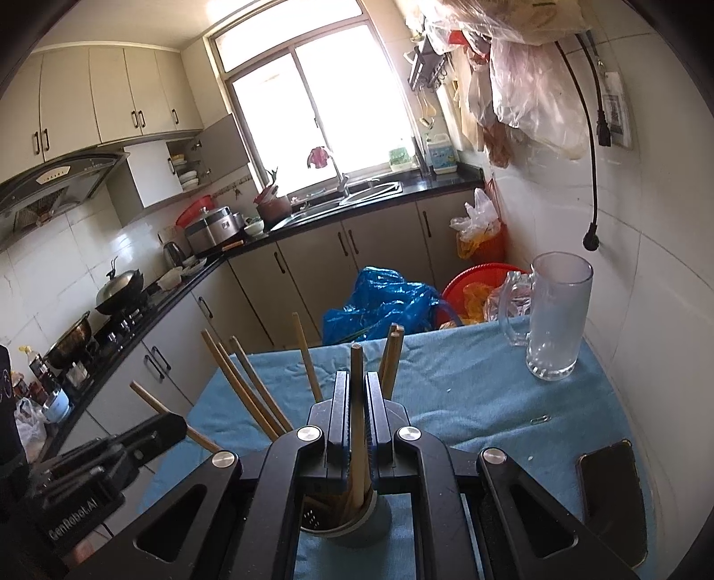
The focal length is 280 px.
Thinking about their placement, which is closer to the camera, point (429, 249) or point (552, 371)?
point (552, 371)

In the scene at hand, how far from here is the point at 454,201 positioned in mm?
1147

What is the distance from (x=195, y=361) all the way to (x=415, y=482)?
135.9 centimetres

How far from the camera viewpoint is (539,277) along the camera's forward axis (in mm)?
251

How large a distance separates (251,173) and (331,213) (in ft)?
2.957

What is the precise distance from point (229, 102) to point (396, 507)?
7.704ft

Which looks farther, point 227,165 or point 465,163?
point 227,165

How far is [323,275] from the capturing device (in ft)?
4.836

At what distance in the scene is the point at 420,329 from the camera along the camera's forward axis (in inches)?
26.15

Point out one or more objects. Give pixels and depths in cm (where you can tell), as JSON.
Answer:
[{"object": "paper clip", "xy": [541, 420], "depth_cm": 25.4}, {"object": "glass mug", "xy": [555, 317]}, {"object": "dark phone", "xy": [613, 495]}, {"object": "cup", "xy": [357, 527], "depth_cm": 16.1}]

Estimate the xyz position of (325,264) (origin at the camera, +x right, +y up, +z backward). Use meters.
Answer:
(-0.137, 0.234, -1.434)

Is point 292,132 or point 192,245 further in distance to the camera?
point 292,132

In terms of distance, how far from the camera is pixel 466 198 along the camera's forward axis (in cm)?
112.7

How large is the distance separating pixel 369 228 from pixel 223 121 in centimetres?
144.1

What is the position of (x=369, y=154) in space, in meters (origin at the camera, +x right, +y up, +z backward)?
(0.121, 1.042, -1.641)

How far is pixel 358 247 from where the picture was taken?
1358 mm

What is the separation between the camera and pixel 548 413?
25.6cm

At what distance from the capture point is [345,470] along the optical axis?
0.221ft
